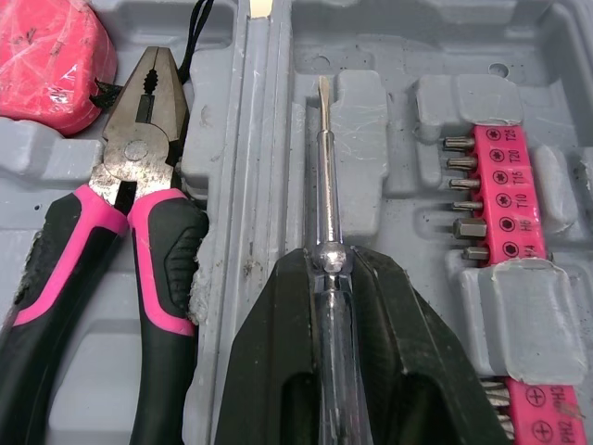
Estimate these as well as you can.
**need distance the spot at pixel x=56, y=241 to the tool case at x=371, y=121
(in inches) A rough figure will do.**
about 4 in

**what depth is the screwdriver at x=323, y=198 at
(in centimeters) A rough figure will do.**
about 11 cm

